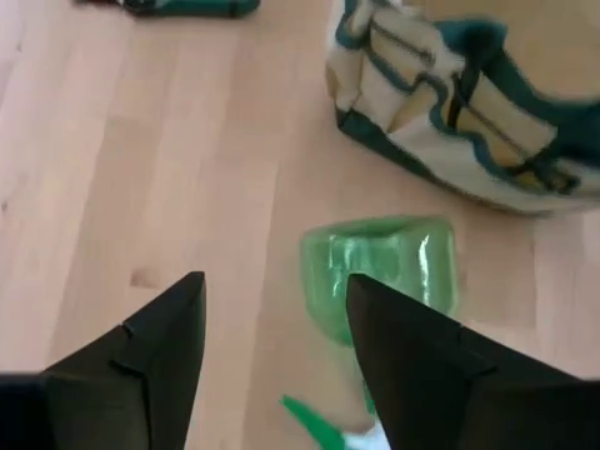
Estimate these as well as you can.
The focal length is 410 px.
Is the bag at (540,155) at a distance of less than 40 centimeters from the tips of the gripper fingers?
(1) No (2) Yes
2

